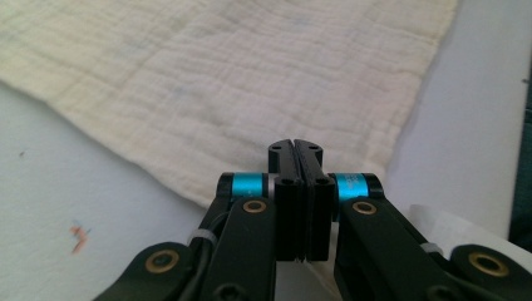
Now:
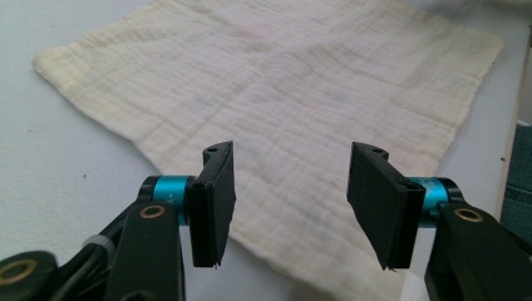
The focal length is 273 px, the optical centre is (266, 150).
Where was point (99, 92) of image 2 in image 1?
[2, 46]
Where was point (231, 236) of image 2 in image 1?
[184, 196]
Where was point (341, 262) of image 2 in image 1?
hidden
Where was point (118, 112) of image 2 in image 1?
[30, 68]
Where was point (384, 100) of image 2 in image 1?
[354, 17]
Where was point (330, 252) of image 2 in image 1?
hidden
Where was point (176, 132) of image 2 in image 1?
[105, 83]
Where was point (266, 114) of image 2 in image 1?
[214, 49]
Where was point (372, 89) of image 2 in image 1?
[339, 5]
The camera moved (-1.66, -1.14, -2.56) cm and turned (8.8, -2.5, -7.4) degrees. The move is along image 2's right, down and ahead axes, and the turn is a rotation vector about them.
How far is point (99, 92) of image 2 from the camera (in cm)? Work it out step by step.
In image 1: (2, 46)
Lens distortion: small
With the camera's turn undone = (2, 46) rotated by (-8.8, 2.5, 7.4) degrees = (48, 66)
Disparity in x = 48 - 99 = -51 px
Pixels from centre = 48 - 266 = -218 px
Depth = (focal length × move right - pixels from centre × move ahead) / disparity = (273 × (-1.66) - (-218) × (-2.56)) / (-51) = (-453.18 - 558.08) / (-51) = -1011.26 / (-51) = 19.8 cm
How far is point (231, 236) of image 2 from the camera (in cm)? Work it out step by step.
In image 1: (184, 196)
Lens distortion: small
With the camera's turn undone = (184, 196) rotated by (-8.8, 2.5, 7.4) degrees = (186, 229)
Disparity in x = 186 - 231 = -45 px
Pixels from centre = 186 - 266 = -80 px
Depth = (focal length × move right - pixels from centre × move ahead) / disparity = (273 × (-1.66) - (-80) × (-2.56)) / (-45) = (-453.18 - 204.8) / (-45) = -657.98 / (-45) = 14.6 cm
